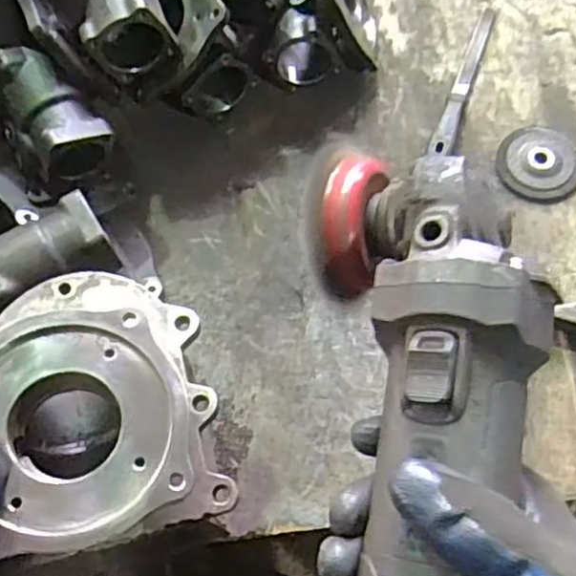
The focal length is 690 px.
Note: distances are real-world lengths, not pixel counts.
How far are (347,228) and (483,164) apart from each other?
555 mm

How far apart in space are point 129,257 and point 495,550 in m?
0.594

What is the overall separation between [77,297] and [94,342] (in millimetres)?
125

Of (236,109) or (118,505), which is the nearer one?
(118,505)

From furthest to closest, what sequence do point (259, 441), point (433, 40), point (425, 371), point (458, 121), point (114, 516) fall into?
1. point (433, 40)
2. point (458, 121)
3. point (259, 441)
4. point (114, 516)
5. point (425, 371)

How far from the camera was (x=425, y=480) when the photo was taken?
0.236 m

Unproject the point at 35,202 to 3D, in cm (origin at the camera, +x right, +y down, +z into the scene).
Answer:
(-26.7, -9.0, 74.0)

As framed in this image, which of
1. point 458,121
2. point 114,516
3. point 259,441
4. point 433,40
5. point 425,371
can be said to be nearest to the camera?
point 425,371

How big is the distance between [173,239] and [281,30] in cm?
26.9

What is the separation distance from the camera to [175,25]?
2.535ft

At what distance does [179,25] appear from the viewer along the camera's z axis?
770mm

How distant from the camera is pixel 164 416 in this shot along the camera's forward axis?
1.504 ft

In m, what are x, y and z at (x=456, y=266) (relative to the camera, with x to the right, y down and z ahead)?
(0.065, -0.008, 0.264)

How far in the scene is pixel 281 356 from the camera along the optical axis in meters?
0.715

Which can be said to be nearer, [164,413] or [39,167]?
[164,413]

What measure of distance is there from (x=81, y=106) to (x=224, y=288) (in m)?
0.235

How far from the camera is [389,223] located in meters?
0.305

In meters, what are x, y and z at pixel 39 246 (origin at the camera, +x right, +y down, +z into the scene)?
(-0.236, -0.039, 0.662)

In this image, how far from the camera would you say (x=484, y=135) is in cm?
82.3

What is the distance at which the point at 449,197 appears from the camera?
0.936ft

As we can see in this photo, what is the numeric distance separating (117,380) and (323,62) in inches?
20.35

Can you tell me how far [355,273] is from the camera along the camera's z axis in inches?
12.42
